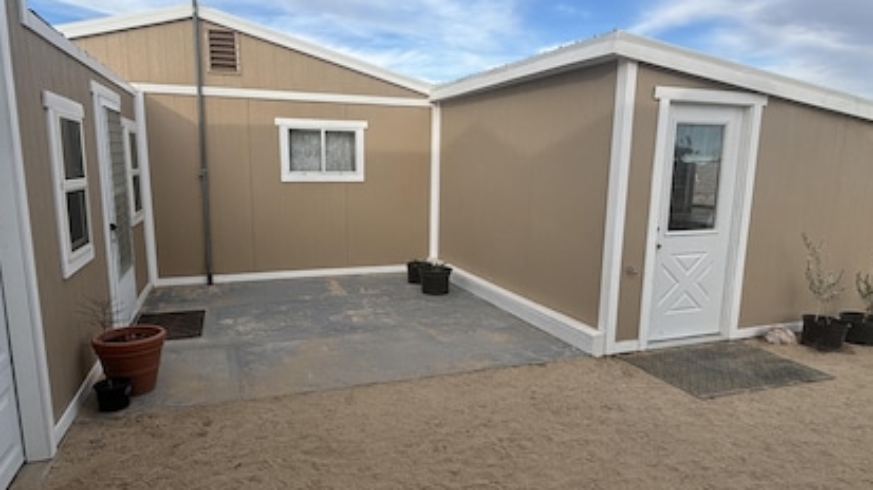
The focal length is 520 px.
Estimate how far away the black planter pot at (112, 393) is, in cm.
353.1
